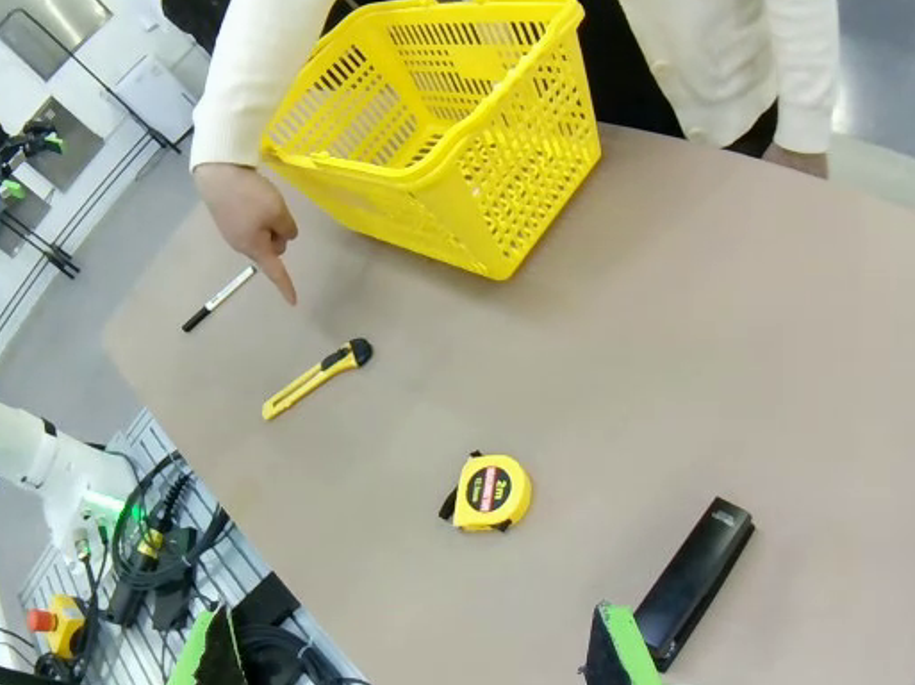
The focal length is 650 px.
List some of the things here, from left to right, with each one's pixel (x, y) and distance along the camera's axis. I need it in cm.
1. yellow utility knife: [357, 352]; 67.0 cm
2. yellow tape measure: [493, 493]; 49.8 cm

